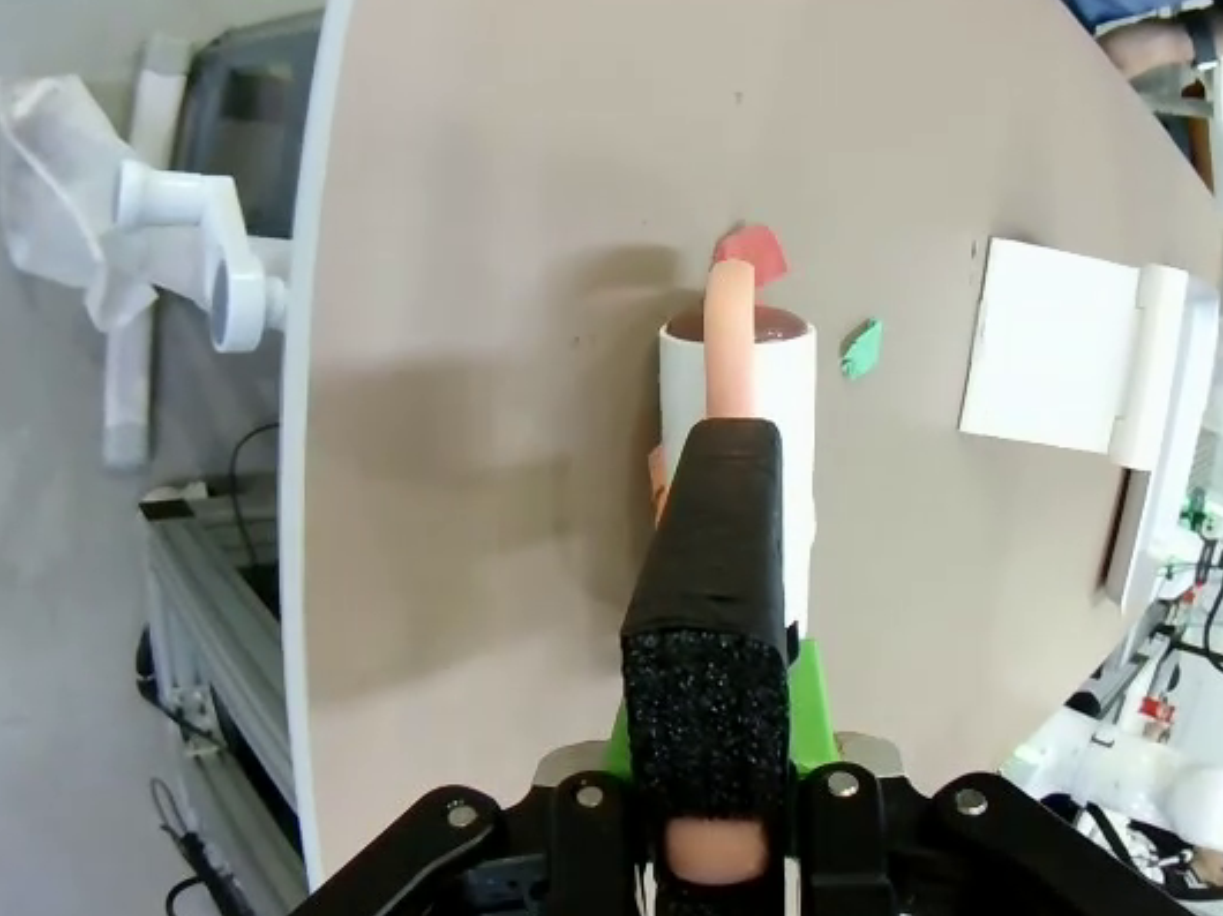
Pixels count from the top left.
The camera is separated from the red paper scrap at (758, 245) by 27 centimetres.
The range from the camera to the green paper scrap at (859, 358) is 33 centimetres.
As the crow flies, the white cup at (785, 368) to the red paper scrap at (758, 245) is 8 centimetres.
